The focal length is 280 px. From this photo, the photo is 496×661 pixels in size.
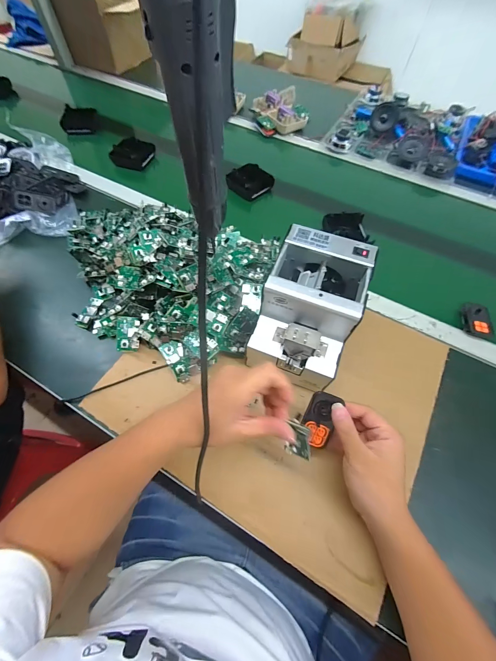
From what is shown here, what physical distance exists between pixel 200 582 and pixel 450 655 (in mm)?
261

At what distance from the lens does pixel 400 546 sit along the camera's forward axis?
0.278m

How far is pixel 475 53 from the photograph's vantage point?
5.331 ft

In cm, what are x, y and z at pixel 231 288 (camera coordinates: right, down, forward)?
(-2.7, -6.9, 44.8)

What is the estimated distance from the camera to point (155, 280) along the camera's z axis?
42.8 centimetres

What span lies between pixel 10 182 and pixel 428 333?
87.7cm

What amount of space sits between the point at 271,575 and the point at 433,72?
266.5 cm

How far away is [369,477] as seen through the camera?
0.300 m

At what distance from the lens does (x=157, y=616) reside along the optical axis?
0.298m

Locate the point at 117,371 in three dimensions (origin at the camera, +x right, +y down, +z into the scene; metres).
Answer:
(-0.204, 0.065, 0.426)

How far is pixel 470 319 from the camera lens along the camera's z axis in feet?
1.588

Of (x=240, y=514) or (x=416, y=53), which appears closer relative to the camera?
(x=240, y=514)

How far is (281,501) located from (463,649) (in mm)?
188

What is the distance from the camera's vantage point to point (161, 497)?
492 mm

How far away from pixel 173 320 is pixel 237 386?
211mm

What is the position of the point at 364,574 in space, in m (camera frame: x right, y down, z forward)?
(0.134, 0.281, 0.320)

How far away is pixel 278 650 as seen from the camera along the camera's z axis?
0.295 meters

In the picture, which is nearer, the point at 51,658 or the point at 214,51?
the point at 214,51

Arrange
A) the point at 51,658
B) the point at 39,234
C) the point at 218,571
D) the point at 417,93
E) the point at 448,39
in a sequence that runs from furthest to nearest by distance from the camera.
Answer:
1. the point at 417,93
2. the point at 448,39
3. the point at 39,234
4. the point at 218,571
5. the point at 51,658

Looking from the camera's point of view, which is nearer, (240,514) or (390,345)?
(240,514)

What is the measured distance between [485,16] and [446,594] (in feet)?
8.515

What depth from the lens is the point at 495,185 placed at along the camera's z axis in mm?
693

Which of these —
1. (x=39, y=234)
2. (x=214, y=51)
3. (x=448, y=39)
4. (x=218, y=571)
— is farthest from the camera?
(x=448, y=39)
